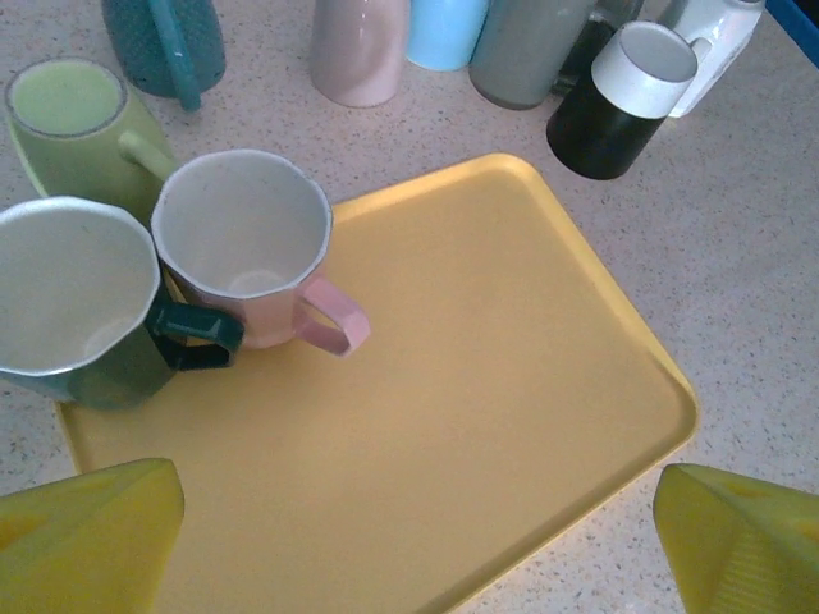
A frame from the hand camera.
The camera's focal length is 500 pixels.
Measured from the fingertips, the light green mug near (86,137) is 0.26 m away.
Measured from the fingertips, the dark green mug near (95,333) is 0.27 m away.
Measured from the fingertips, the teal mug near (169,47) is 0.36 m away.
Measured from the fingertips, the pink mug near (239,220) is 0.22 m away.
